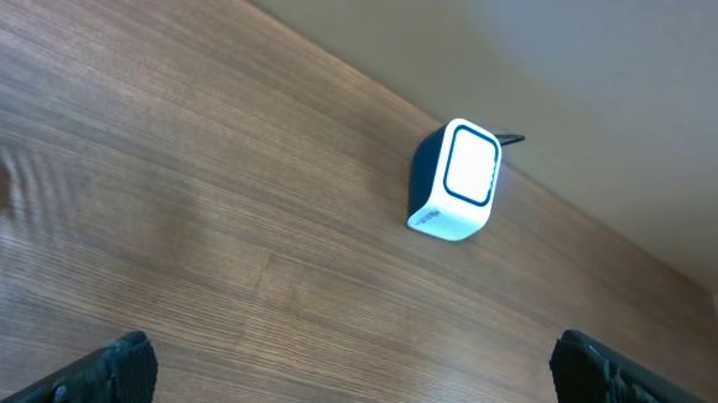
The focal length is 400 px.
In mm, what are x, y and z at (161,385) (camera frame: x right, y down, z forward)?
(-151, 141, 300)

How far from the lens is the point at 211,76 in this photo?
0.42m

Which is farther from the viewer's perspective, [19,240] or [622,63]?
[622,63]

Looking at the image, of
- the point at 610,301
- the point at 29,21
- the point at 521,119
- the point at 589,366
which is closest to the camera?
the point at 589,366

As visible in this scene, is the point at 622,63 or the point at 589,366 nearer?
the point at 589,366

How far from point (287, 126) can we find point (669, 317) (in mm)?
773

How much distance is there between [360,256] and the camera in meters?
0.44

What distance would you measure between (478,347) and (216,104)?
0.40 meters

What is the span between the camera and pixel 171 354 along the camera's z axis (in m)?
0.31

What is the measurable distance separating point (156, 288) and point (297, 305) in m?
0.12

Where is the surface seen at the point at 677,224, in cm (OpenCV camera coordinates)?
(55.1, 4.0, 69.0)

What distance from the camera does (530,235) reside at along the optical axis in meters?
0.60

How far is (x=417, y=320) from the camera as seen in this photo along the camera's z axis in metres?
0.44

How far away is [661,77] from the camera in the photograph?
469 mm

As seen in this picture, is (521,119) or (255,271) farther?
(521,119)

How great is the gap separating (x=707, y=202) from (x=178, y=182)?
760 mm

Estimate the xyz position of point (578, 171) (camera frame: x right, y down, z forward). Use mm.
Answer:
(343, -47, 627)

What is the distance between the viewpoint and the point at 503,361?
0.49 m

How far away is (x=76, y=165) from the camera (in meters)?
0.33

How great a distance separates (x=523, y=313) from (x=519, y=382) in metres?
0.09

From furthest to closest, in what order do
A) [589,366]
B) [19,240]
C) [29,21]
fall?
[29,21], [19,240], [589,366]

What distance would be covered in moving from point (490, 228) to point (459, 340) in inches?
6.85

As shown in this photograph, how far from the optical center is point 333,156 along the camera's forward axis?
46.7 cm
